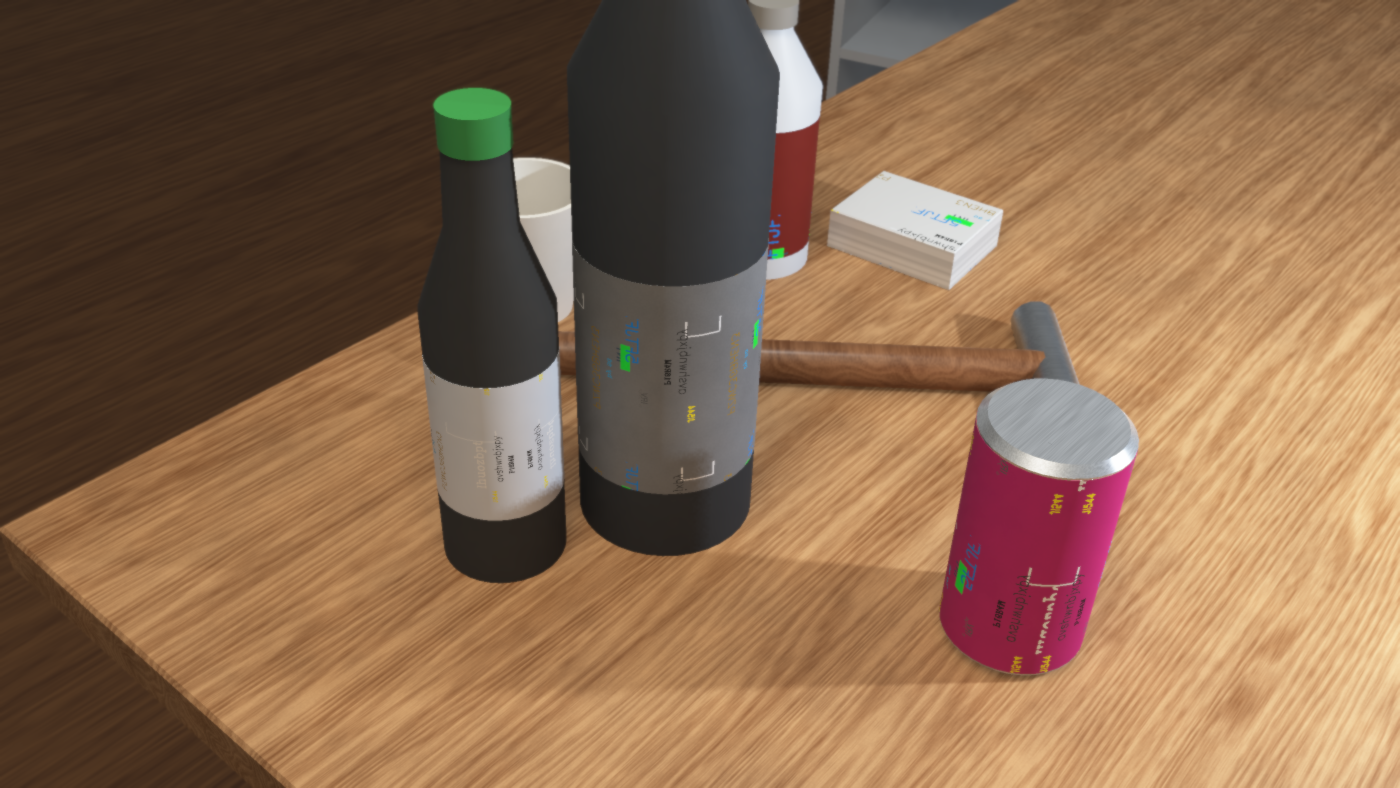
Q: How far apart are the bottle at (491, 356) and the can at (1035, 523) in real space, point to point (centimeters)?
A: Straight line: 23.4 cm.
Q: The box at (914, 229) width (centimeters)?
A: Close to 10.2 cm.
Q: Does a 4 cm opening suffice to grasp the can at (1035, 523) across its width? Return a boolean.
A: false
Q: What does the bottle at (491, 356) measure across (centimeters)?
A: Just about 5.8 cm.
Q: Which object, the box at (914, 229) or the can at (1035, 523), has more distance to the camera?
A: The box, I'd say.
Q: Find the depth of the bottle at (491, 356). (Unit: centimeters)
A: I'd say 55.7 cm.
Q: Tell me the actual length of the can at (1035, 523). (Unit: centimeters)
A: Somewhere around 13.2 cm.
